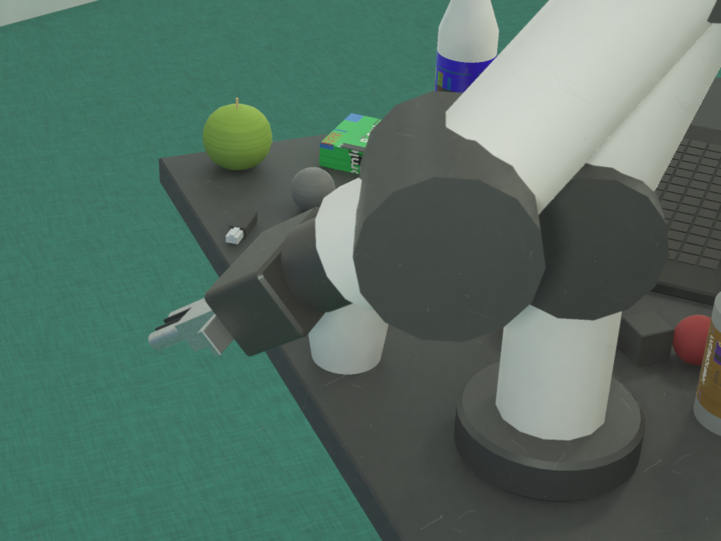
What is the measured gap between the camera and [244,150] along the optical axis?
1346mm

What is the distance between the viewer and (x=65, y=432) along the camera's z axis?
243.1 centimetres

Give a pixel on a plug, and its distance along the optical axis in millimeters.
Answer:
(241, 226), 1258 millimeters

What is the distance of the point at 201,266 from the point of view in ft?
9.650

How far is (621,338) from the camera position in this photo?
111.9 centimetres

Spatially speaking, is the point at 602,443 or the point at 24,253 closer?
the point at 602,443

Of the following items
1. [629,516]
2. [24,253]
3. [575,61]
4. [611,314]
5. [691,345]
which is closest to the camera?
[575,61]

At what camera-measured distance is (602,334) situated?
0.924m

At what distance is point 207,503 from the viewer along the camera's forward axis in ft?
7.487

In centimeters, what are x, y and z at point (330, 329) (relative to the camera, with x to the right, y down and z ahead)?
(-2.3, 4.5, 105.6)

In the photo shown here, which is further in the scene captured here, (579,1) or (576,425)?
(576,425)

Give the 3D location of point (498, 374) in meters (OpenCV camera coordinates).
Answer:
(0.104, 0.078, 1.029)

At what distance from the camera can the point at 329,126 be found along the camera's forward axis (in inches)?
140.84

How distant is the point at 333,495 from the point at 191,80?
1.799m

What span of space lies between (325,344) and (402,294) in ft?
1.055

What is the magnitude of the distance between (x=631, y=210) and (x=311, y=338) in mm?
325

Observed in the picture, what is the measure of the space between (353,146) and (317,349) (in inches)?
13.92

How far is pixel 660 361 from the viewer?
111.1cm
